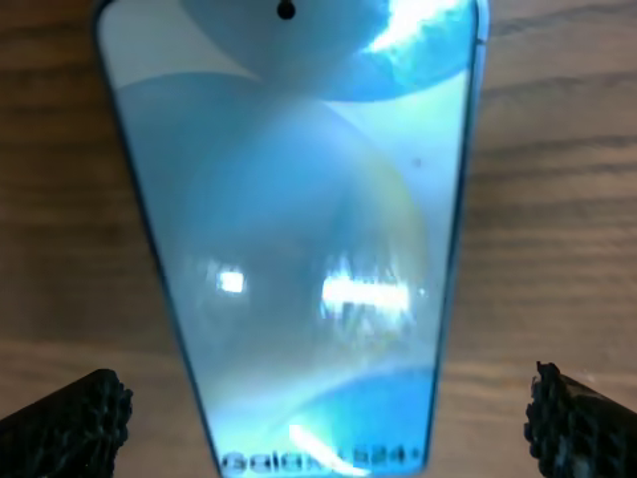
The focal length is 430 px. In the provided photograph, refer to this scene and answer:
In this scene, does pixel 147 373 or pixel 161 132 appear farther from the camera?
pixel 147 373

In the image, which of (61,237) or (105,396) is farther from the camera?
(61,237)

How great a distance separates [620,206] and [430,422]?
3.57 inches

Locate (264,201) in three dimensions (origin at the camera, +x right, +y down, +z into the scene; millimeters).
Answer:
(-12, -9, 99)

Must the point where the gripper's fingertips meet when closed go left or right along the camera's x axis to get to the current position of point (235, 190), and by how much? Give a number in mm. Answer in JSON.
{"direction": "left", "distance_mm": 21}

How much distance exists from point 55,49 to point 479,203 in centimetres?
10.3

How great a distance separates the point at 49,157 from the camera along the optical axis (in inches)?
4.02

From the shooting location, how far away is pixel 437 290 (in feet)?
0.366

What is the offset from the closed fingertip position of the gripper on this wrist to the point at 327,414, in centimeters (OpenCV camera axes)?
(0.1, 2.2, 4.2)

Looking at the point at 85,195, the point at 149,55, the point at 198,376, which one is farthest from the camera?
the point at 198,376

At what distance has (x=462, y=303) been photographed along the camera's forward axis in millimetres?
127

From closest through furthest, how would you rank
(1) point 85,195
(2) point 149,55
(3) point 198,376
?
1. (2) point 149,55
2. (1) point 85,195
3. (3) point 198,376

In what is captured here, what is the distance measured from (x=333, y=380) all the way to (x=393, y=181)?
0.216ft

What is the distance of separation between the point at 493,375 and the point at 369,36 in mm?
116

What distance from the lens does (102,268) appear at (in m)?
0.118

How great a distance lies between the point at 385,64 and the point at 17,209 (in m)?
0.095

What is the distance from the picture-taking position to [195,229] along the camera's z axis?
0.102 meters

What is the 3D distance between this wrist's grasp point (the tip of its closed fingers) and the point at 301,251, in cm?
3.3

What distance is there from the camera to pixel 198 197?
0.098 metres

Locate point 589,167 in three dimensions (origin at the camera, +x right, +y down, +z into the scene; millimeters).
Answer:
(69, -18, 106)

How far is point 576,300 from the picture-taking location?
0.418 feet

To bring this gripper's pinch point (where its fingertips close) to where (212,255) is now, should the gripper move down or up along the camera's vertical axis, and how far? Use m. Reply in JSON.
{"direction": "up", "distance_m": 0.030}

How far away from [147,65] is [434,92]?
0.056m

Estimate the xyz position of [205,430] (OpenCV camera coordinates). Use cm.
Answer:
(-3.9, 6.6, 15.0)

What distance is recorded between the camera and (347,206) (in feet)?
0.326

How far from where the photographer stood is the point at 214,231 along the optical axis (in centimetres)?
10.3

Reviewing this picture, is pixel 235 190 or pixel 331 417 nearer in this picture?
pixel 235 190
